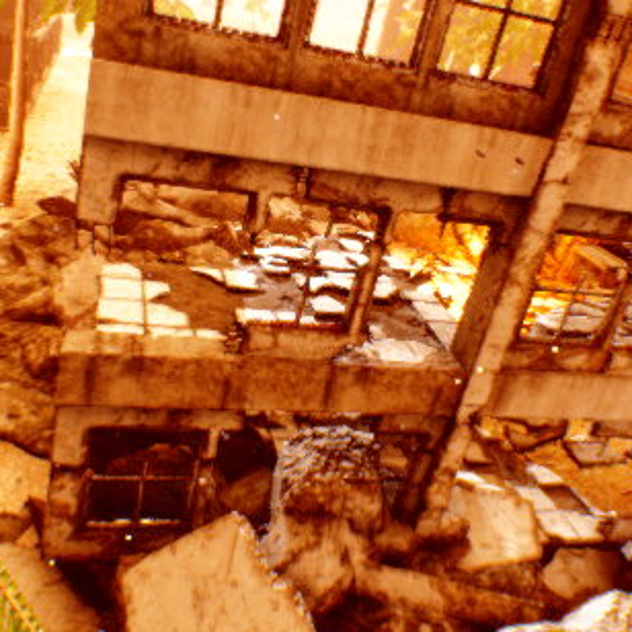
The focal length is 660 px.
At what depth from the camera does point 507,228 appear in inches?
299

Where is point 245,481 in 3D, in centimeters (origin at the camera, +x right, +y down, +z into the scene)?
(-116, 255, 1092)

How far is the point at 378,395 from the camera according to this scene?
27.0ft

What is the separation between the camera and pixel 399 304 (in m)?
9.92

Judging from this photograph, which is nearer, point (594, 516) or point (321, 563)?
point (321, 563)

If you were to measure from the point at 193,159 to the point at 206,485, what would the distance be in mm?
4193

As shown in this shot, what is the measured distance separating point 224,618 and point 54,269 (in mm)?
10417

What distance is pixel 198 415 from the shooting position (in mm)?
7810

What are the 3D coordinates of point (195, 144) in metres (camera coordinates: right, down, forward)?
(-1.15, -1.65, 6.04)

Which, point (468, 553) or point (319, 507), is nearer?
point (319, 507)

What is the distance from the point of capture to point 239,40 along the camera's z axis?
5.81 meters

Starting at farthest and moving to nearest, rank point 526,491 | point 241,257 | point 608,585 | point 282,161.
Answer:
point 526,491 → point 608,585 → point 241,257 → point 282,161

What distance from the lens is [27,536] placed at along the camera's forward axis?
32.2 ft

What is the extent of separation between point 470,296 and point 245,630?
455 centimetres

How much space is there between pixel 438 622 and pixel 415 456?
2.04 metres

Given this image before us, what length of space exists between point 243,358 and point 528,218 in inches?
141

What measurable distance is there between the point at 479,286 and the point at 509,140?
1.99 metres

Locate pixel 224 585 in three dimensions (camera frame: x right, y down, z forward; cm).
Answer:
(-101, 285, 754)

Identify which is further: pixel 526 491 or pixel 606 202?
pixel 526 491

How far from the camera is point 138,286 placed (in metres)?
8.38

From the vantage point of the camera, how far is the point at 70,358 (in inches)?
270

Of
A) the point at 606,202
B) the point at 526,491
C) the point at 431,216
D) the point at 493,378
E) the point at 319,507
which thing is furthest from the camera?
the point at 431,216

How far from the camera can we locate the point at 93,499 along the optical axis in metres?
9.87
